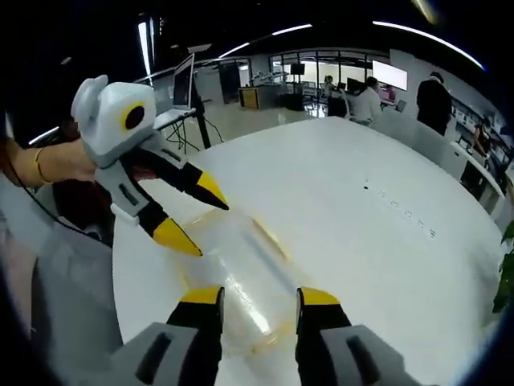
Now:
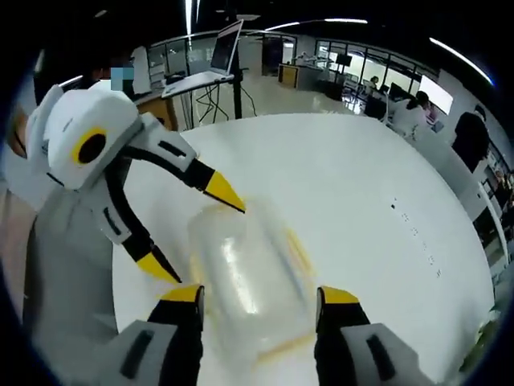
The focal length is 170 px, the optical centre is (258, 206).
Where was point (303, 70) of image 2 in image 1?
[262, 89]
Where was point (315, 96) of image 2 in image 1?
[278, 113]
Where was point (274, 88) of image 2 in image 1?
[238, 114]
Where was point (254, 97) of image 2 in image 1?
[219, 126]
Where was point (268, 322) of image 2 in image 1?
[270, 319]
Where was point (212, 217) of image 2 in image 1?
[198, 238]
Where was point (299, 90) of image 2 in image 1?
[263, 110]
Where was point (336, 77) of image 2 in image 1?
[295, 88]
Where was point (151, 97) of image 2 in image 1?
hidden
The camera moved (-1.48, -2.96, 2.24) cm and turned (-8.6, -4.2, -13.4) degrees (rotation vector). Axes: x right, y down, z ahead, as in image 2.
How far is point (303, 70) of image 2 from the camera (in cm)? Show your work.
Match in image 1: (262, 89)
Lens distortion: too large to triangulate
Depth: about 299.8 cm
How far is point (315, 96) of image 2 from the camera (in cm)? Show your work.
Match in image 1: (278, 113)
Lens distortion: too large to triangulate
Depth: about 309.2 cm
